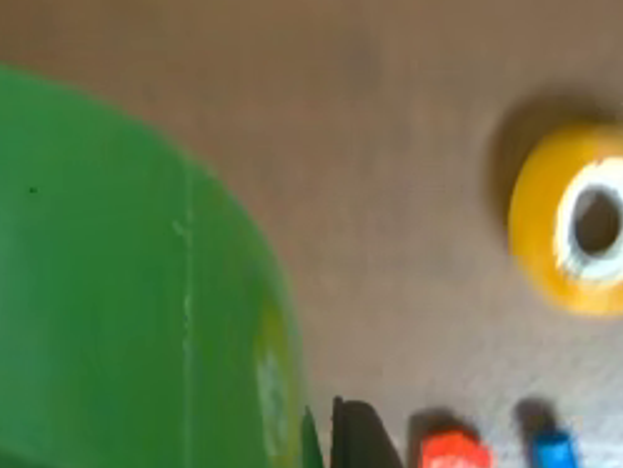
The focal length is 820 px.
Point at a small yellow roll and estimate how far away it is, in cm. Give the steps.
Pixel: (599, 206)
Endpoints: (579, 312), (615, 128)
Size in the image = sqrt((615 - 579)**2 + (312 - 128)**2) = 187 px
Real size ~ 5.9 cm
Depth = focal length * real size / size in the image = 820 * 5.9 / 187 = 25.9 cm
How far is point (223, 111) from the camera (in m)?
0.271
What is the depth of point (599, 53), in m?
0.268
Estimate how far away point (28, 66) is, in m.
0.270
